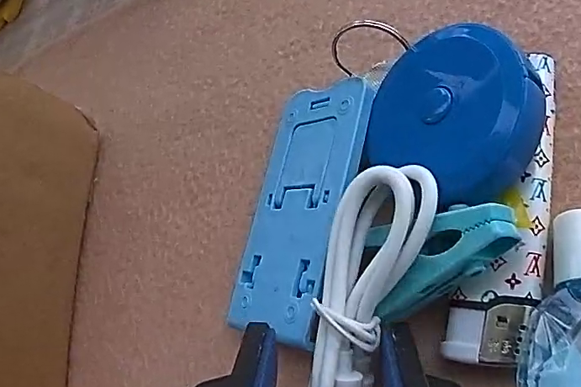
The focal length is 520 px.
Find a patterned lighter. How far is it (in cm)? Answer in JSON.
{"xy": [509, 268], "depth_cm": 11.5}
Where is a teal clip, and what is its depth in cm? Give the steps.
Position in the image: (451, 251)
Edges: (392, 288), (510, 209)
Size in pixels = √((510 - 392)² + (288 - 209)²) = 142 px
Physical size ≈ 3.2 cm
Distance from the camera = focal length · physical size / size in pixels = 520 · 3.2 / 142 = 11.7 cm
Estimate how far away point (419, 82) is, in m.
0.13
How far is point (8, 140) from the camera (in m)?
0.16
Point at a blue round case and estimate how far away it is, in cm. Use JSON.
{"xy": [455, 108], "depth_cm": 12.0}
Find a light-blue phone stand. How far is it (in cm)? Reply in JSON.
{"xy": [299, 201], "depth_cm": 14.5}
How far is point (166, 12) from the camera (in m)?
0.22
